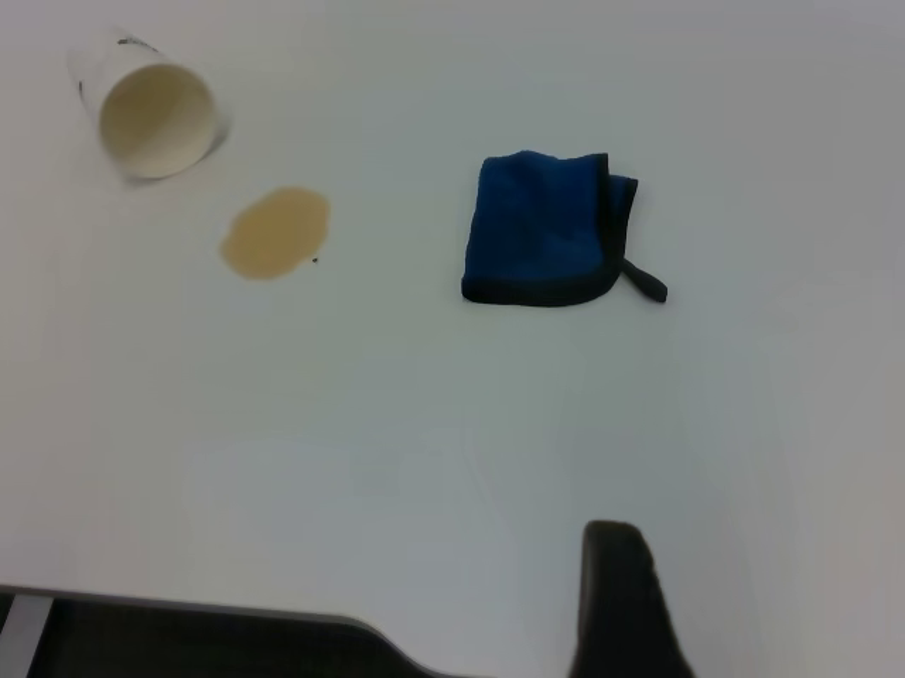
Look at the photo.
So how far away from us is the rag @ (545, 228) in this picture?
0.591 metres

how wide would u say the stain @ (276, 233) is
0.085 metres

The cup @ (149, 106) to the rag @ (545, 228), how far?
0.305 metres

